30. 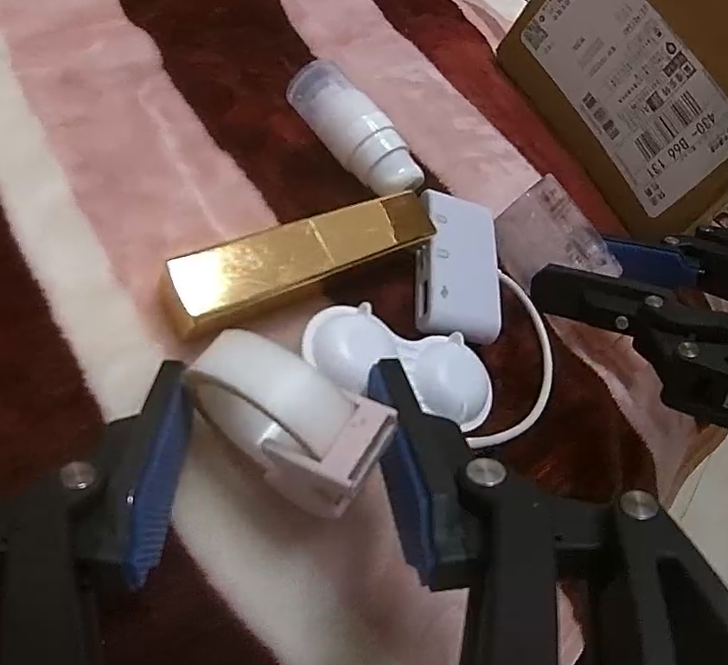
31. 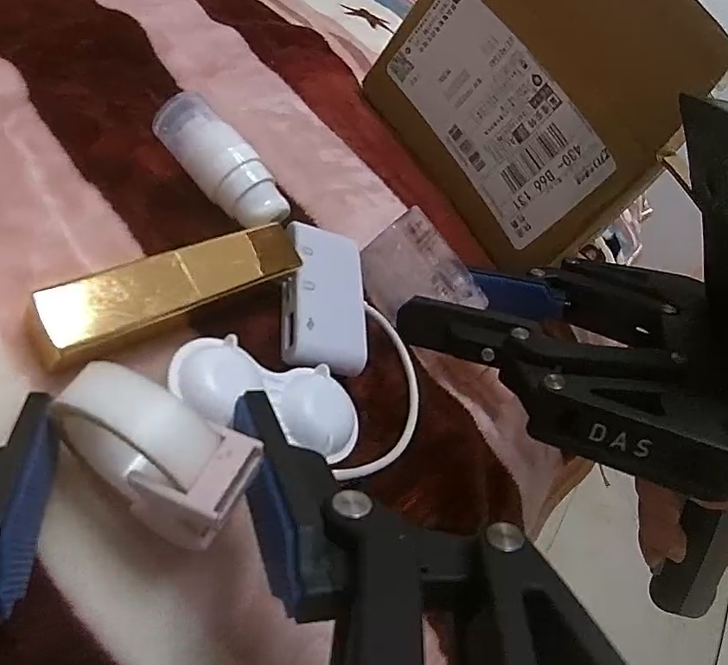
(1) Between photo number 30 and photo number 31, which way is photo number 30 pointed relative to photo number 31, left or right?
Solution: left
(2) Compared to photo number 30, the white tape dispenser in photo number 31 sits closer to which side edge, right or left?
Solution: left
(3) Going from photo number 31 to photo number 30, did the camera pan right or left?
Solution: left
